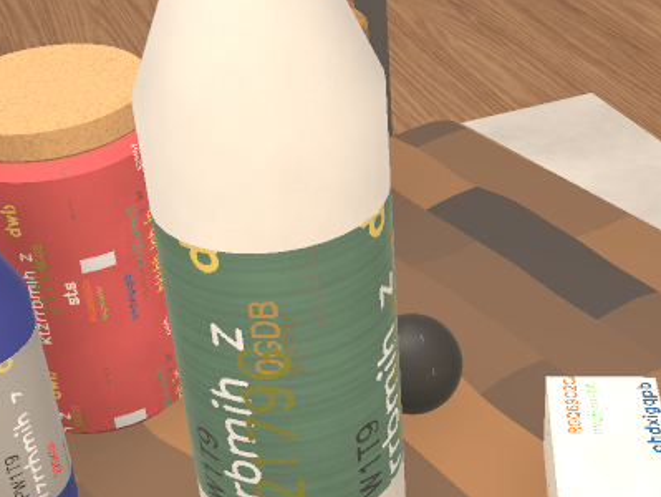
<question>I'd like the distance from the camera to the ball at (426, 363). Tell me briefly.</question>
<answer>Close to 466 mm.</answer>
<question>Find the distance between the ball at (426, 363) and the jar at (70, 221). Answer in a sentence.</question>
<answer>I get 152 mm.</answer>
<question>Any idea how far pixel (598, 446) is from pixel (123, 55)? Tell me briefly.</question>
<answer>Approximately 242 mm.</answer>
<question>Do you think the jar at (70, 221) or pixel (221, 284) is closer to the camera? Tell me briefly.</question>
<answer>Pixel (221, 284).</answer>
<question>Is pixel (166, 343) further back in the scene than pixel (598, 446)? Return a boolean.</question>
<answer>True</answer>
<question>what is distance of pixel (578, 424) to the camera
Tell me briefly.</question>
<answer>Around 422 mm.</answer>
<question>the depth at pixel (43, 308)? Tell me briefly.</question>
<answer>Around 454 mm.</answer>
